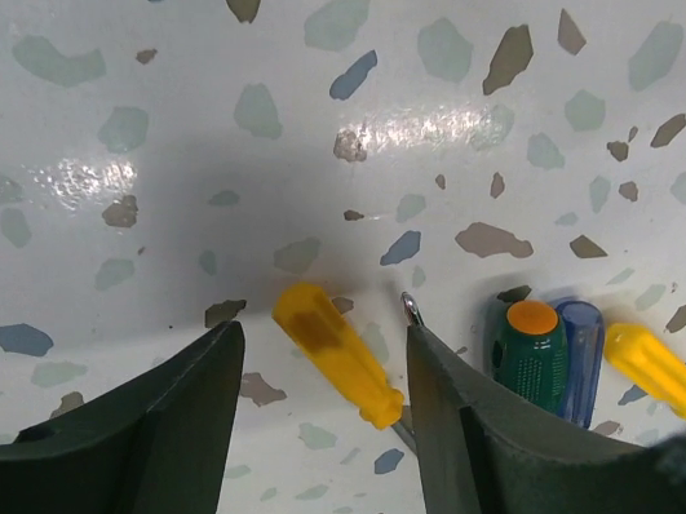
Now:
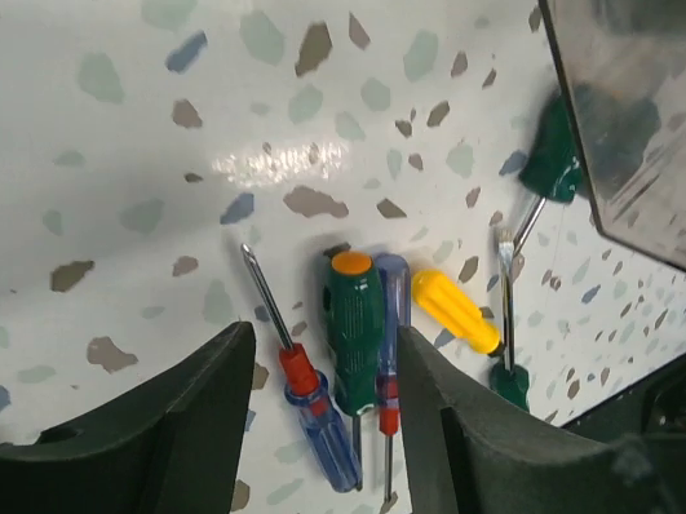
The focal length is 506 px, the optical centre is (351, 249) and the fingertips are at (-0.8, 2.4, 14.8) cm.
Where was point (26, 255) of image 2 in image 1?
[182, 293]
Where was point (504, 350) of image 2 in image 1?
out of view
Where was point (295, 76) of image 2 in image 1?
[481, 95]
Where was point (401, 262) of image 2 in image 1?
[593, 314]
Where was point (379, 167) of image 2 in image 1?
[578, 198]
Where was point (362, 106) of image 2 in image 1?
[565, 126]
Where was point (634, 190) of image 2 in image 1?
out of view
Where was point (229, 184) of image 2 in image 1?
[393, 221]
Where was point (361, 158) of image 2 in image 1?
[556, 188]
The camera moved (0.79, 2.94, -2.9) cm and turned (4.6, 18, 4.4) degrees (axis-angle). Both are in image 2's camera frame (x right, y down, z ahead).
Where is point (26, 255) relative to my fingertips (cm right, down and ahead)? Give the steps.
In image 1: (182, 293)
Lens distortion: small
With the camera's turn undone = (182, 293) rotated by (-4.6, -18, -4.4) degrees = (-20, 369)
Parallax in y = 369 - 255 = 114 px
Pixels from centre = 369 - 249 = 120 px
Depth = (focal length * move down - pixels from centre * move ahead) / parallax = (506 * 2.94 - 120 * (-2.9)) / 114 = (1487.64 - (-348)) / 114 = 1835.64 / 114 = 16.1 cm
Right of the camera ~ -10.5 cm
Down from the camera ~ 0.2 cm
From the fingertips = (right, down, depth) - fingertips = (-10.5, 0.2, 16.1) - (-0.8, 2.4, 14.8) = (-9.7, -2.2, 1.3) cm
Would the fingertips close on that exact spot? no
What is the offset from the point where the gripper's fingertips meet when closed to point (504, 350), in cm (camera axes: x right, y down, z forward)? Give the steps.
In image 1: out of view, so can't triangulate
Depth ~ 30.3 cm
Right of the camera = (x - centre x) * depth / focal length = (504 - 351) * 30.3 / 506 = 9.2 cm
Down from the camera = (y - centre y) * depth / focal length = (350 - 249) * 30.3 / 506 = 6.0 cm
From the fingertips = (right, down, depth) - fingertips = (9.2, 6.0, 30.3) - (-0.8, 2.4, 14.8) = (10.0, 3.6, 15.5) cm
Would the fingertips close on that exact spot? no
